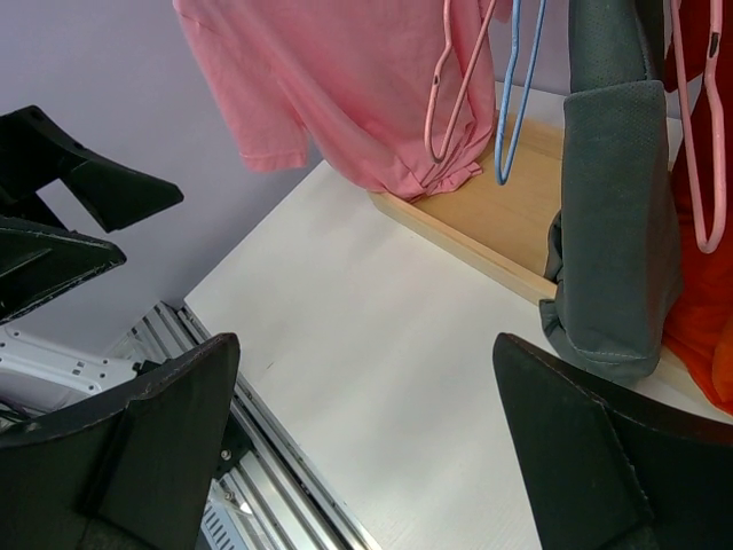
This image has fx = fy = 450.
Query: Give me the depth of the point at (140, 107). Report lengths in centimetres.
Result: about 71 cm
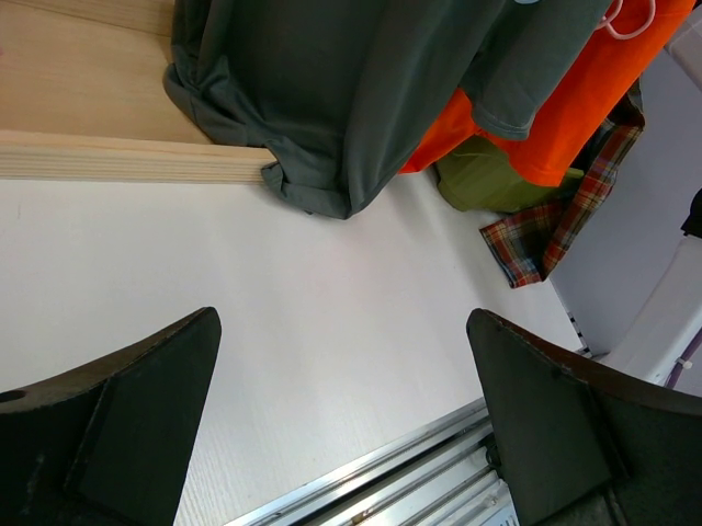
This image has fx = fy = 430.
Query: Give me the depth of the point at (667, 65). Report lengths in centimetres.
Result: about 68 cm
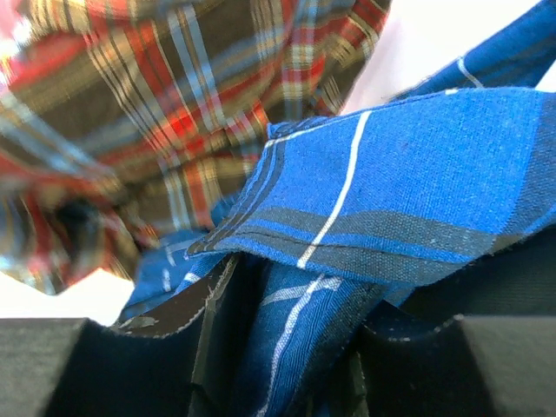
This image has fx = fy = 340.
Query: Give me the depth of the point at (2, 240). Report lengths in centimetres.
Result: about 24 cm
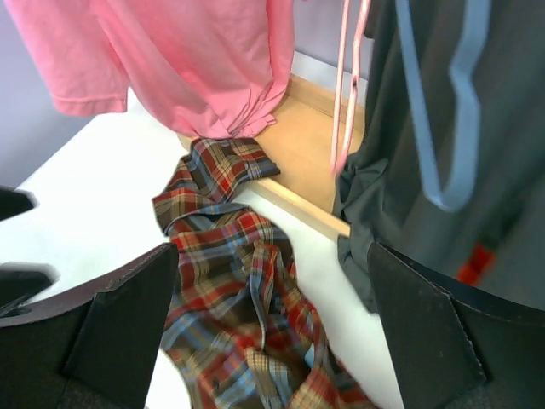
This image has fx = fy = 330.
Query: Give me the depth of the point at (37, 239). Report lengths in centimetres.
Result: about 58 cm
